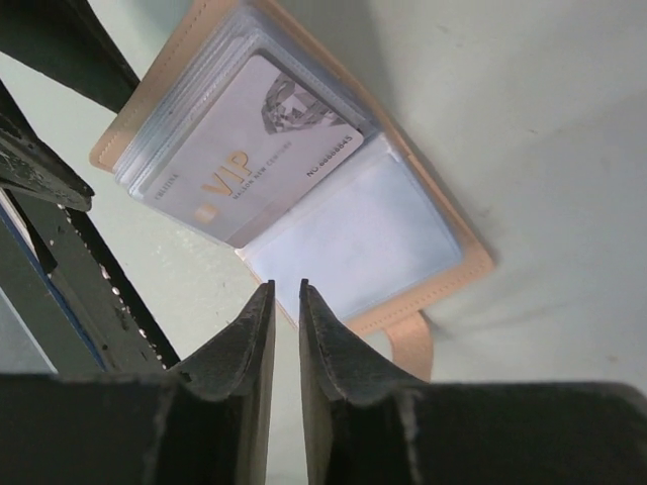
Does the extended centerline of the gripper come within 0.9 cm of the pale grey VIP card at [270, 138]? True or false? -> false
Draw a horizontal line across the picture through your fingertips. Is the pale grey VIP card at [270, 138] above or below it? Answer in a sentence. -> The pale grey VIP card at [270, 138] appears above the fingertips in the picture.
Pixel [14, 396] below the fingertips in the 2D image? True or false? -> True.
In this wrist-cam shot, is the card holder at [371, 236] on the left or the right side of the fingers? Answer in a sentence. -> Relative to my fingers, the card holder at [371, 236] is on my right.
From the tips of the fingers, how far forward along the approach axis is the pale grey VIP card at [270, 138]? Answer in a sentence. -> Along the gripper's pointing direction, the pale grey VIP card at [270, 138] lies ahead of the fingertips by 5.9 cm.
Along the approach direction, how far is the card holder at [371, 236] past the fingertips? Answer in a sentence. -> Measured along the approach axis, the fingertips are short of the card holder at [371, 236] by 4.5 cm.
